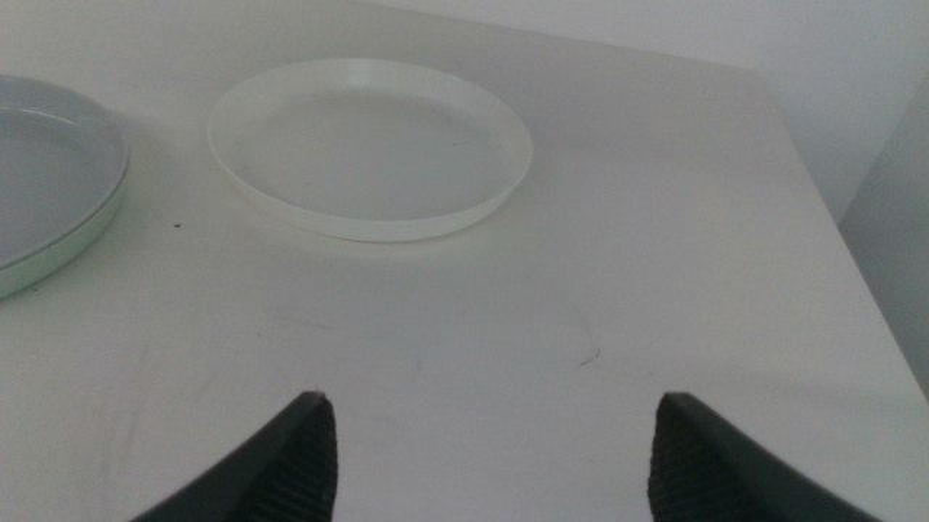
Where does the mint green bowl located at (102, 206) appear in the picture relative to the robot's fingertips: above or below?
Above.
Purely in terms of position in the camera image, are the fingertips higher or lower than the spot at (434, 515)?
Higher.
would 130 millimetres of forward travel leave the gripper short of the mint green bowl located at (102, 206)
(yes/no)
Yes.
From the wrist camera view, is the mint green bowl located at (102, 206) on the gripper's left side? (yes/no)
Yes.
